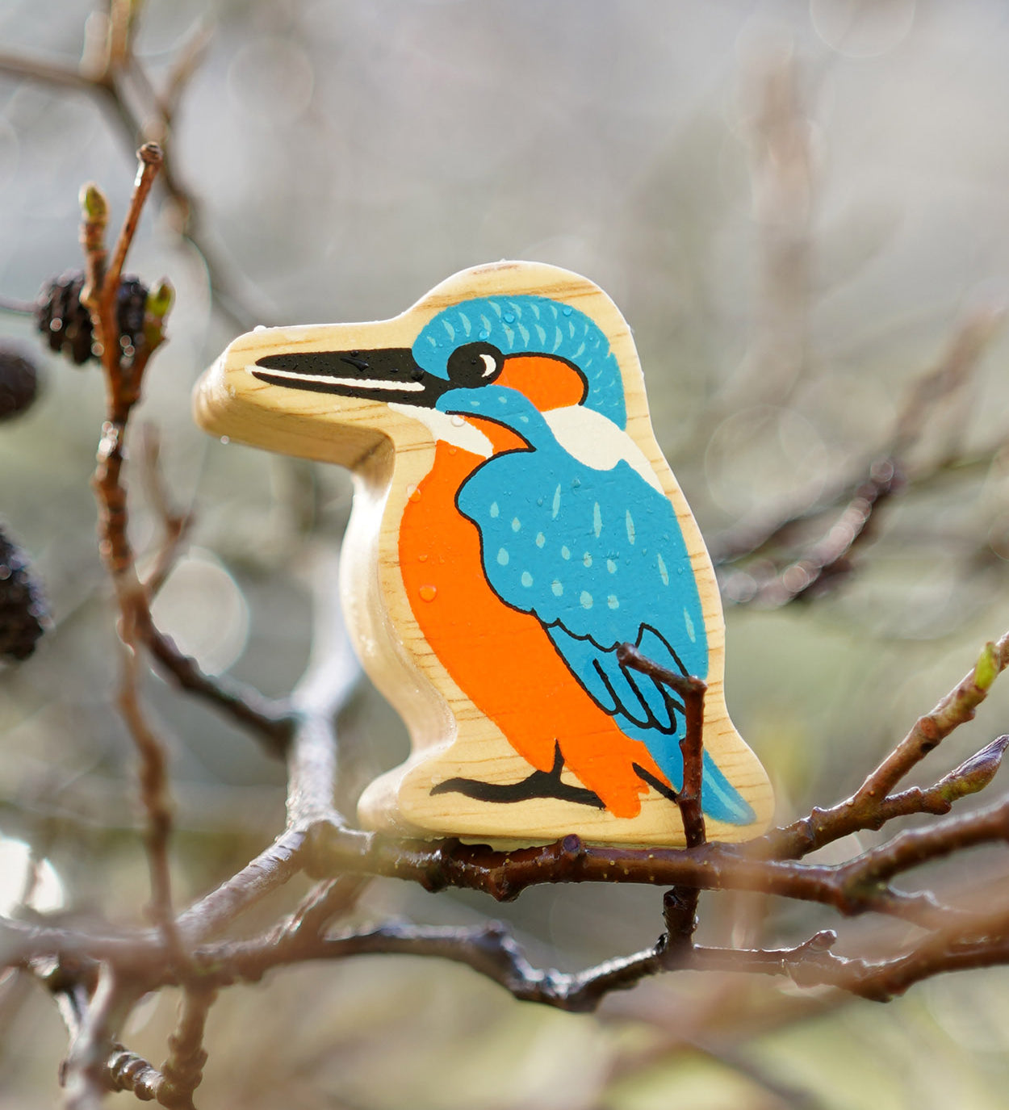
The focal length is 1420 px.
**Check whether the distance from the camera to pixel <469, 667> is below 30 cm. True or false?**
true

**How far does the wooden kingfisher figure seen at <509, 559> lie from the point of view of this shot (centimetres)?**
19.4 cm or so.

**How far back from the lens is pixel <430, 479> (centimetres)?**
Approximately 19.5 cm.

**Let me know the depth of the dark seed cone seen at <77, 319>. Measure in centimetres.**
Looks like 20.1 cm.

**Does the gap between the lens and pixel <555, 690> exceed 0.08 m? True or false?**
true

